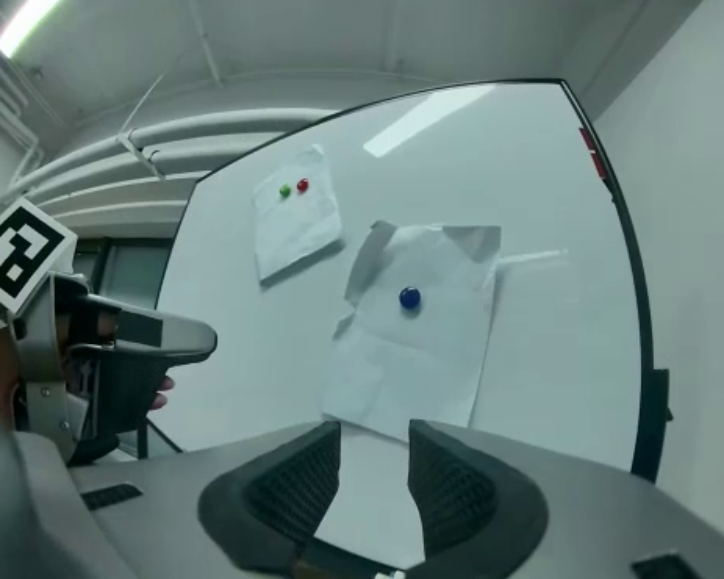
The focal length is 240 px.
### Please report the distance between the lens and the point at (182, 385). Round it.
0.50 m

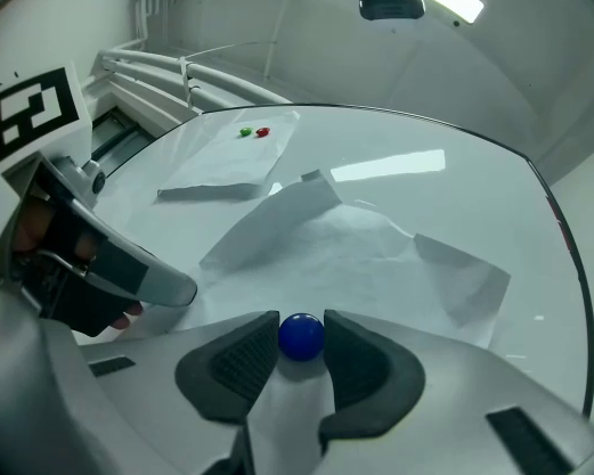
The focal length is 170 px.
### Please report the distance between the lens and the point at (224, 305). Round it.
0.13 m

